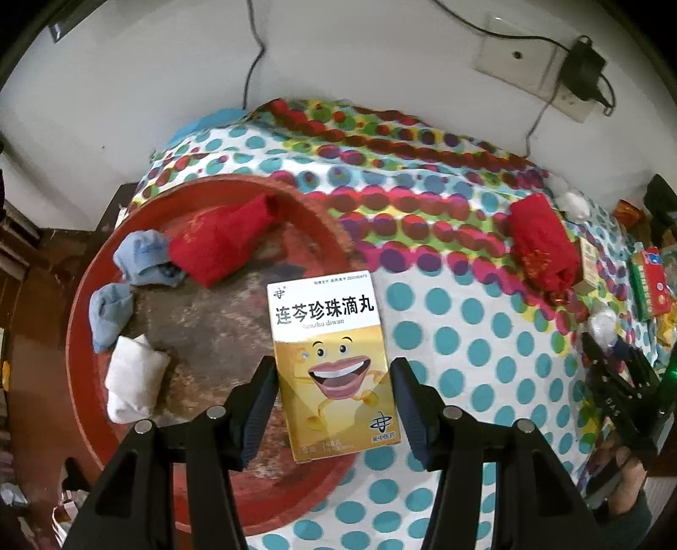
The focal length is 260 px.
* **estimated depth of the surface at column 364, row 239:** 23.5 cm
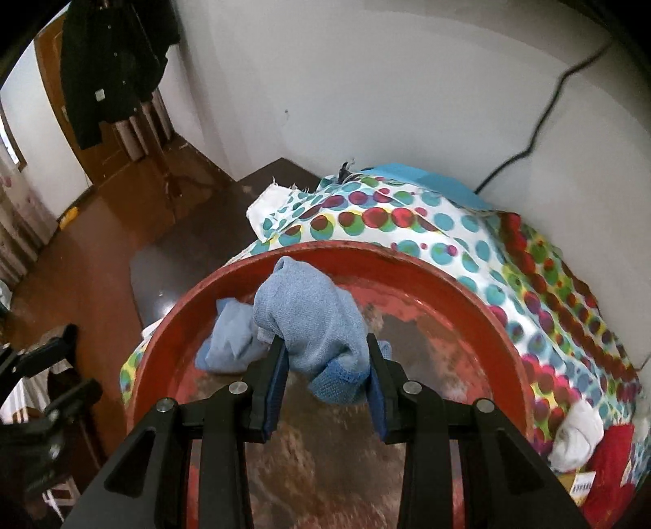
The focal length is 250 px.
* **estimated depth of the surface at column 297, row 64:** 35.9 cm
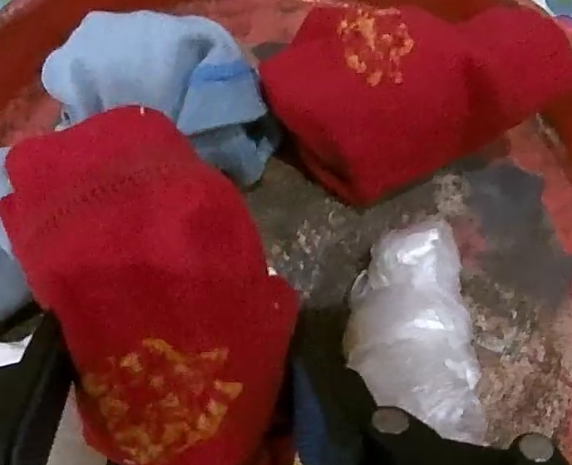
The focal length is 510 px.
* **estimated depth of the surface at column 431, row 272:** 15.3 cm
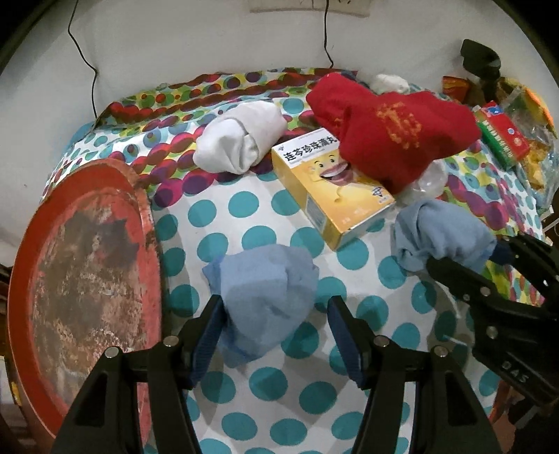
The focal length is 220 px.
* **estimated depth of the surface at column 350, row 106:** 11.7 cm
